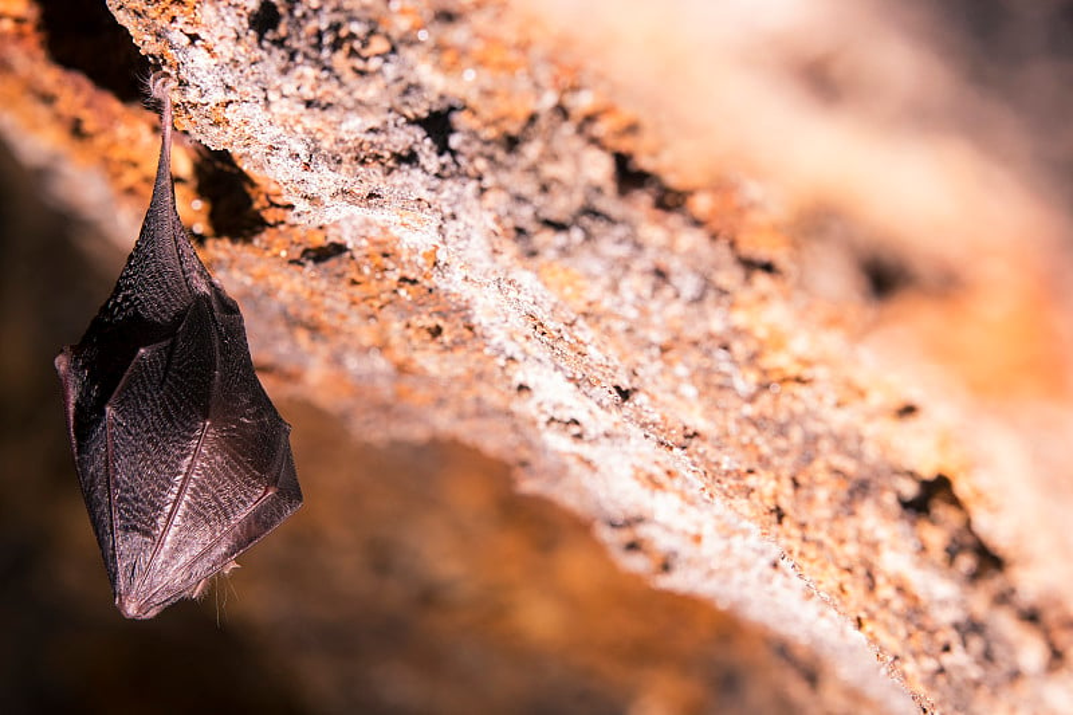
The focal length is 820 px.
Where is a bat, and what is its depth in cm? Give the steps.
Location: (172, 419)
Endpoints: (152, 81), (184, 596)
Size in the image = √((184 - 152)² + (596 - 81)²) = 516 px
Physical size ≈ 6.7 cm
Distance from the camera = focal length × physical size / size in the image = 820 × 6.7 / 516 = 10.6 cm
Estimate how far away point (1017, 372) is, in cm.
6.3
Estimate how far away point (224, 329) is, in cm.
10.4
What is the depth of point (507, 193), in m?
0.074
